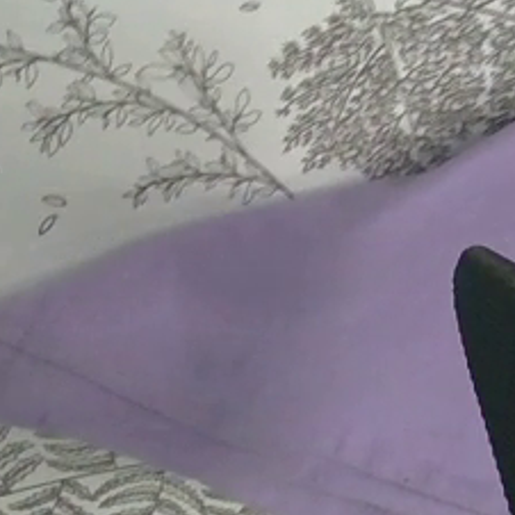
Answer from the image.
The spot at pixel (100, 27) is 0 mm above the work surface.
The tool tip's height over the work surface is 48 mm.
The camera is 186 mm above the work surface.
